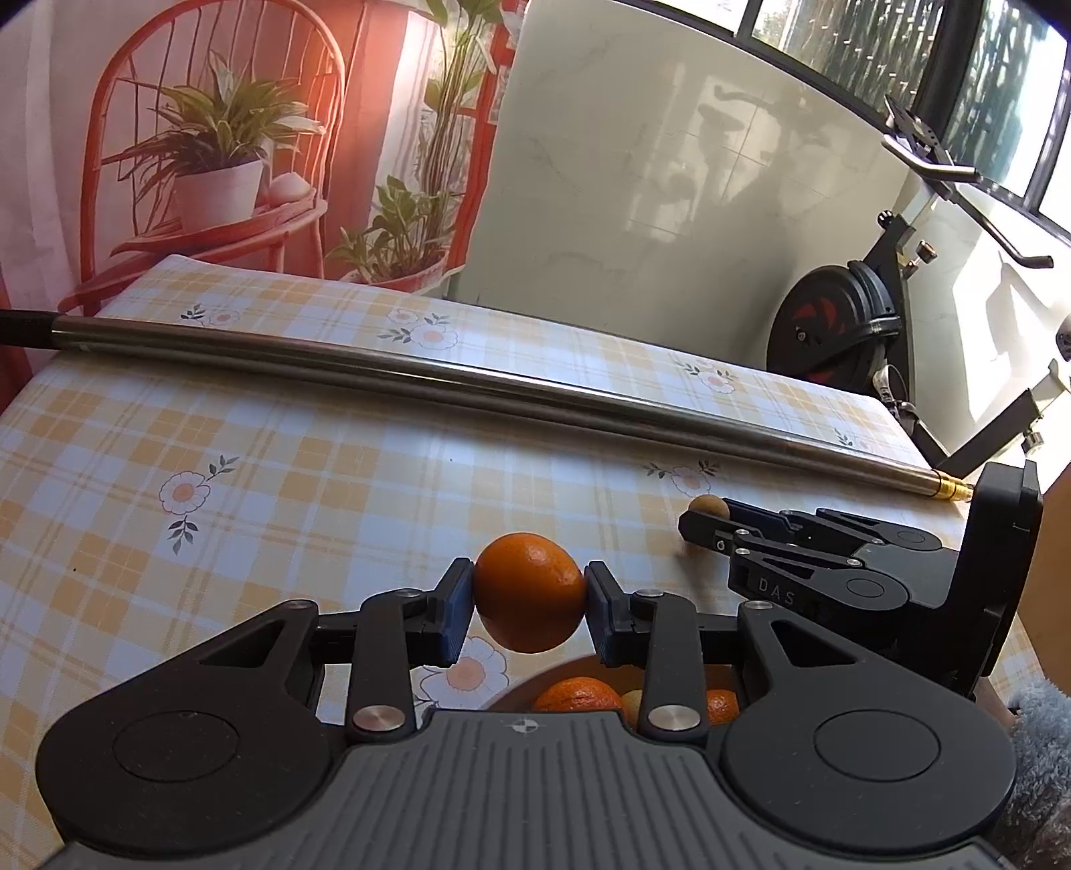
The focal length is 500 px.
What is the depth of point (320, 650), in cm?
8.8
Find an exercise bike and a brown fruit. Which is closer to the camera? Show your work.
Exercise bike: pixel (842, 324), depth: about 106.5 cm
Brown fruit: pixel (529, 593), depth: about 12.9 cm
Compare the depths: 12.9 < 106.5
Closer to the camera: brown fruit
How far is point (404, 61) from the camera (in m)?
0.627
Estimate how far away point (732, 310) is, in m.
1.480
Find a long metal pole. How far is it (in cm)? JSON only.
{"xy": [455, 385], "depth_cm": 32.0}
